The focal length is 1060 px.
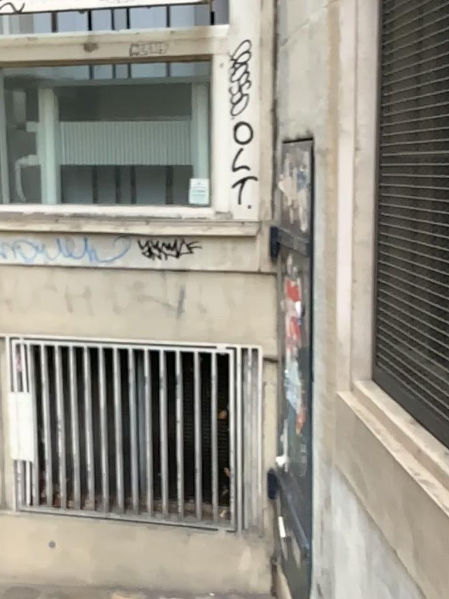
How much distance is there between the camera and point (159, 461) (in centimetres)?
337

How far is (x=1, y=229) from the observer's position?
11.2 feet

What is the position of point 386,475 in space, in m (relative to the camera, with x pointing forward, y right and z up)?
(1.76, 0.27, -0.29)

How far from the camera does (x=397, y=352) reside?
6.50 ft

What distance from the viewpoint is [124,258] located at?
3303 millimetres

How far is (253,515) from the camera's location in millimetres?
3321

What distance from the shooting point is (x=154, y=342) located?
3.30m

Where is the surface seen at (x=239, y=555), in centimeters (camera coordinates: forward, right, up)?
(340, 5, -83)

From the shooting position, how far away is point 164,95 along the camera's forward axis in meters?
3.32

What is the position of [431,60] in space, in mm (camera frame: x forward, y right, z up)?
(1763, 339, 390)

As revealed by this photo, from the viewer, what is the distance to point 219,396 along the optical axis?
327 cm

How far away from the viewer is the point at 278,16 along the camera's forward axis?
8.91 feet
